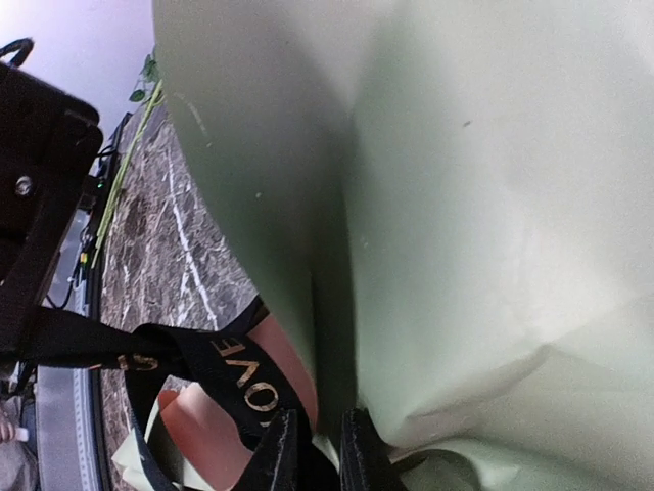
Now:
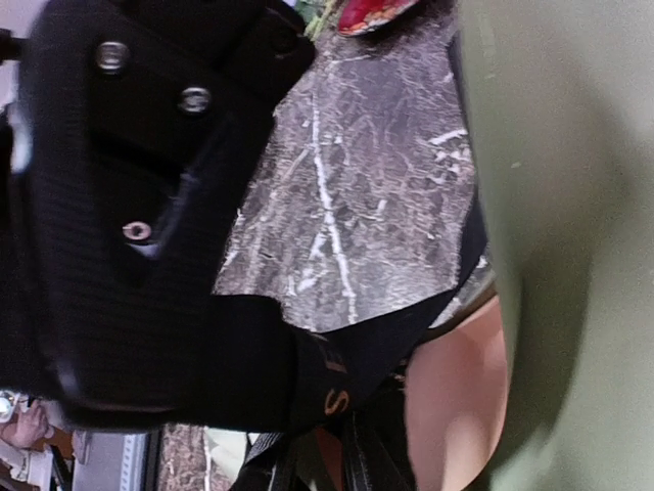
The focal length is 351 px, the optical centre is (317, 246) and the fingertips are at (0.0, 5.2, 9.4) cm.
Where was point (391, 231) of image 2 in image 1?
[232, 257]
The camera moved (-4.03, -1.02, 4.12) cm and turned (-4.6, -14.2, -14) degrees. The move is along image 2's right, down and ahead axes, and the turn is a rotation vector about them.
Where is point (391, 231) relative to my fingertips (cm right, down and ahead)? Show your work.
In image 1: (232, 257)
Lens distortion: small
With the camera's turn undone = (232, 257) rotated by (4.6, 14.2, 14) degrees = (323, 219)
Disparity in x = 323 − 391 = -68 px
Pixels from centre = 323 − 317 = 6 px
Depth = (focal length × move right − pixels from centre × move ahead) ÷ disparity = (351 × (-4.03) − 6 × 4.12) ÷ (-68) = (-1414.53 − 24.72) ÷ (-68) = -1439.25 ÷ (-68) = 21.2 cm
Right of the camera = (x − centre x) × depth ÷ focal length = (391 − 317) × 21.2 ÷ 351 = 4.5 cm
Down from the camera = (y − centre y) × depth ÷ focal length = (231 − 246) × 21.2 ÷ 351 = -0.9 cm
From the fingertips = (right, down, depth) − fingertips = (4.5, -0.9, 21.2) − (0.0, 5.2, 9.4) = (4.5, -6.1, 11.8) cm
Is that point where the fingertips would close? no
